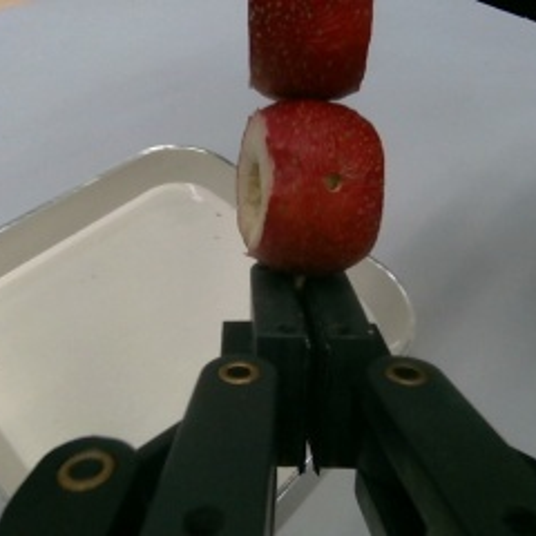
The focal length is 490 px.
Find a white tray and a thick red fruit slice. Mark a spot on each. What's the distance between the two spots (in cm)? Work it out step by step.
White tray: at (61, 320), depth: about 19.2 cm
Thick red fruit slice: at (311, 164), depth: about 7.8 cm
Gap across the image: about 9.1 cm
Depth gap = 19.2 - 7.8 = 11.4 cm
Distance = sqrt(gap across the image^2 + depth gap^2) = sqrt(9.1^2 + 11.4^2) = 14.6 cm
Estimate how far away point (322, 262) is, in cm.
8.8
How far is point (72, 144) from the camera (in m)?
0.27
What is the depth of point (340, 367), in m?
0.08
